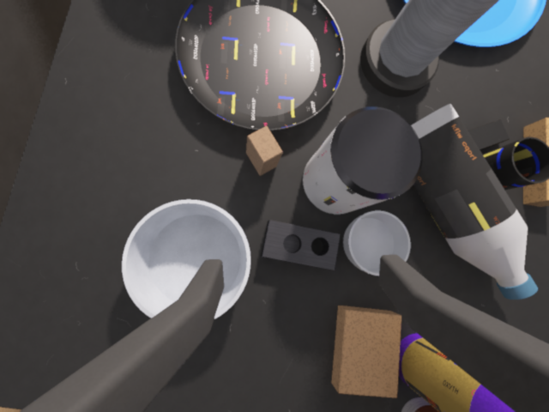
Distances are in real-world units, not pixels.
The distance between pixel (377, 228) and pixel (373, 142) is 133 millimeters.
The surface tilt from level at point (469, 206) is 37 degrees.
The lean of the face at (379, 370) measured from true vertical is 90 degrees.
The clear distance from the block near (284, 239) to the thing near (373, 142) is 22 millimeters.
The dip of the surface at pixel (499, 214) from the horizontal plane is 5 degrees.
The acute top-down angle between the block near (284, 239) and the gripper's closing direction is 12 degrees.
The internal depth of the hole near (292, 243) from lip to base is 11 millimeters.
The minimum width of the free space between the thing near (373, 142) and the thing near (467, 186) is 28 millimeters.
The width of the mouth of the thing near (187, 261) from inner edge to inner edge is 102 millimeters.
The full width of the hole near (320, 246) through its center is 19 millimeters.
